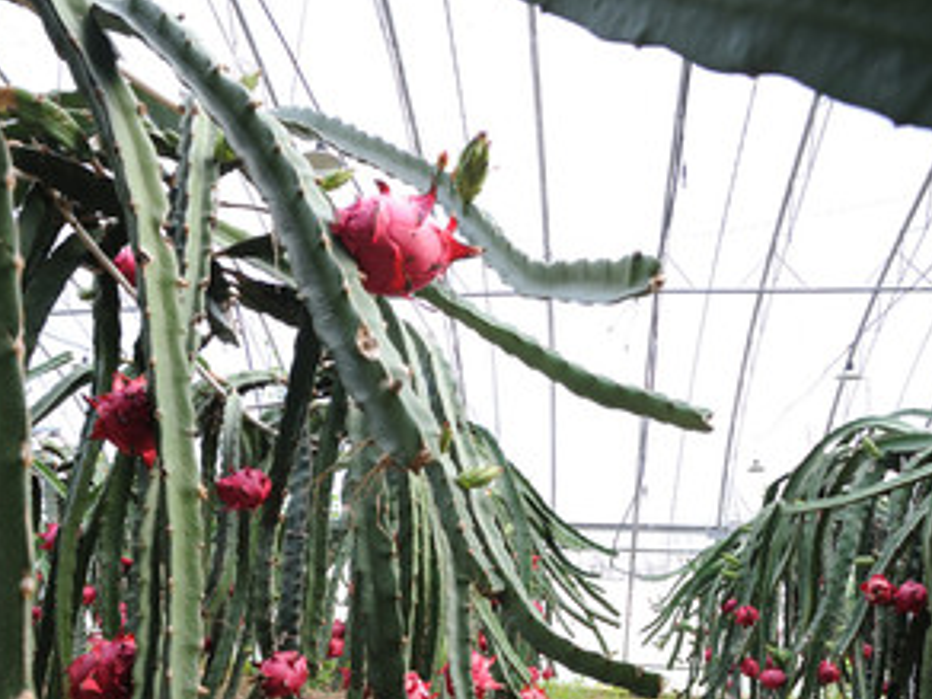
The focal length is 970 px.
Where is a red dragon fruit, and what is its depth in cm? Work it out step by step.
Location: (397, 240)
Opposite edges: (336, 218), (470, 256)
Span in the image = √((470 - 336)² + (256 - 218)²) = 139 px
Real span ≈ 11.5 cm
Distance = focal length × real span / span in the image = 970 × 11.5 / 139 = 80.3 cm
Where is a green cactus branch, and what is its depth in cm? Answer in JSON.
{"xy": [298, 237], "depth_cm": 80.2}
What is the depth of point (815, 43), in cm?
51.7
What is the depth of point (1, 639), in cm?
62.4
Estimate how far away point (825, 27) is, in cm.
51.3
